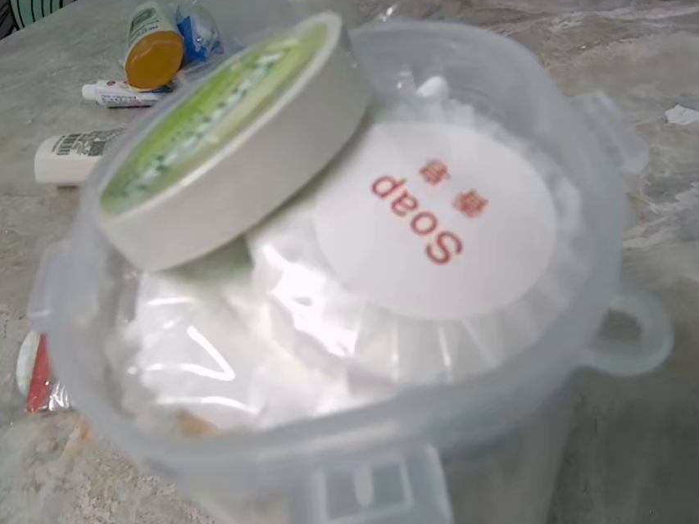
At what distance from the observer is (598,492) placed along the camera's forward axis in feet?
0.593

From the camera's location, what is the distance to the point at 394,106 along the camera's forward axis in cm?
9.3

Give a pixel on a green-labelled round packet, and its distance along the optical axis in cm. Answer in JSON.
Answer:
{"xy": [241, 168], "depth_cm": 7.8}

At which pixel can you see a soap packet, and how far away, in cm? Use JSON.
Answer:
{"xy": [437, 221], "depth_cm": 8.0}

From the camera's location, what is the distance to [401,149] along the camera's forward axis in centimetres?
8.7

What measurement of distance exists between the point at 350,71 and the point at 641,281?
0.190 meters

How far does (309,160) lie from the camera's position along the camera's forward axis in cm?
8.2

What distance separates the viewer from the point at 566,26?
1.178ft

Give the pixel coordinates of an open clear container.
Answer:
(343,339)

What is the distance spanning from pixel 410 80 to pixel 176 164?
0.141 feet

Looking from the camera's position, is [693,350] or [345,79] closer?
[345,79]

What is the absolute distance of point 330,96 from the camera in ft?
0.274

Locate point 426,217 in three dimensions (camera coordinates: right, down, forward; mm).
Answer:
(11, -6, 80)

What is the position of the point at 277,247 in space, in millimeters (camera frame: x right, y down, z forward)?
(-11, -2, 80)

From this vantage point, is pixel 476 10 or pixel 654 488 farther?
pixel 476 10

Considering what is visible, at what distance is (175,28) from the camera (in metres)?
0.362

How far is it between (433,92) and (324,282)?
0.129 ft

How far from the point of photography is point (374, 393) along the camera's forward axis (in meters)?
0.072

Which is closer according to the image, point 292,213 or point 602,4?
point 292,213

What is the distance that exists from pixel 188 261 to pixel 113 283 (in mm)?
13
